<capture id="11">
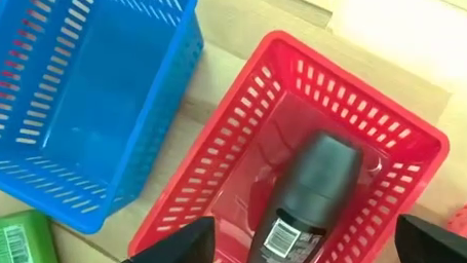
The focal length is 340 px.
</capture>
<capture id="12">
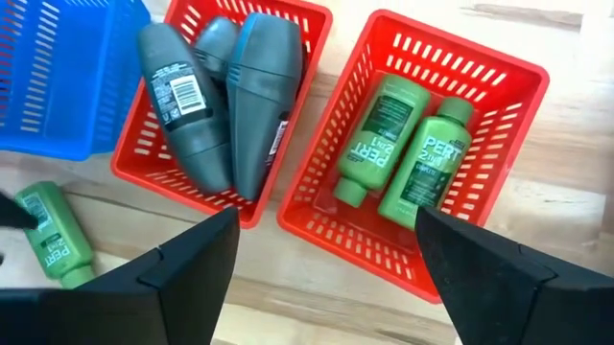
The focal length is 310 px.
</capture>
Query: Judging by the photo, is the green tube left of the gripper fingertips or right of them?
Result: right
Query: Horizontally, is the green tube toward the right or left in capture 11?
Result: left
